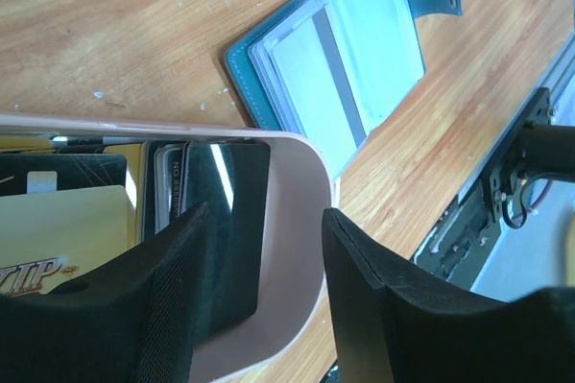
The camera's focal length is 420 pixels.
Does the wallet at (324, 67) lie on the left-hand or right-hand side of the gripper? right
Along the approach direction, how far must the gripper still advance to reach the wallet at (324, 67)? 10.1 cm
